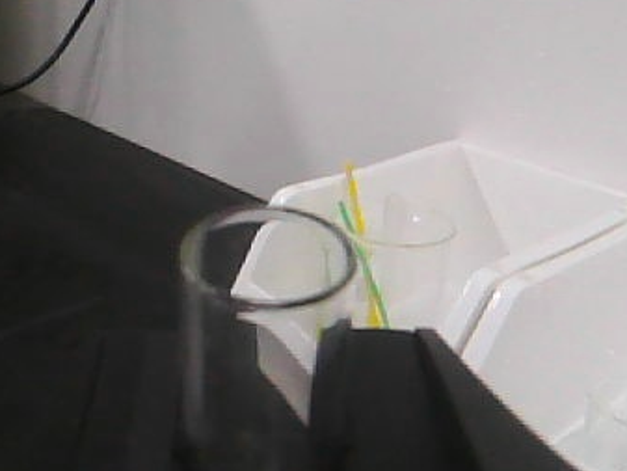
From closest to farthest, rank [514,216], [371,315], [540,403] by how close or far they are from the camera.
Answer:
[540,403]
[371,315]
[514,216]

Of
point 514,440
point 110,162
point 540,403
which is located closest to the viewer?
point 514,440

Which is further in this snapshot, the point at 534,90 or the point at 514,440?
the point at 534,90

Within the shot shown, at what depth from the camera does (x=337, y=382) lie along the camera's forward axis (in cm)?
10.2

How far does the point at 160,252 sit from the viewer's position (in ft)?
2.491

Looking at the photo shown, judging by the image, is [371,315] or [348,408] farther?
[371,315]

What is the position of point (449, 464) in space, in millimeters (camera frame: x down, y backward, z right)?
(22, -92, 13)

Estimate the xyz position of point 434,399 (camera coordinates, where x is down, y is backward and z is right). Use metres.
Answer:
(0.017, -0.101, 0.013)

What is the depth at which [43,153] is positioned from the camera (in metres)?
0.949

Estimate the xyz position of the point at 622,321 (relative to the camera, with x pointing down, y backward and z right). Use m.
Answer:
(0.048, -0.550, 0.176)

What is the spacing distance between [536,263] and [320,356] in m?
0.418

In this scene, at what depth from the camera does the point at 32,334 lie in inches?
25.28

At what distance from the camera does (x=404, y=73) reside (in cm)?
72.8

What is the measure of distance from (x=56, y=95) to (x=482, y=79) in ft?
1.929

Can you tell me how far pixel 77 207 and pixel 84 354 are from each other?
242mm

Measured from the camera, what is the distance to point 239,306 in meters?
0.099

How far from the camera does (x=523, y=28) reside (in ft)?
2.124

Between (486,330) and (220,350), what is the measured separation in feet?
1.258

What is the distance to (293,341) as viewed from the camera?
0.103m

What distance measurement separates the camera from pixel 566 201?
0.656 meters

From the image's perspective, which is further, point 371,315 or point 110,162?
point 110,162

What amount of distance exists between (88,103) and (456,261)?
53.9 cm

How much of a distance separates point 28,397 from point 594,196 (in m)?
0.394
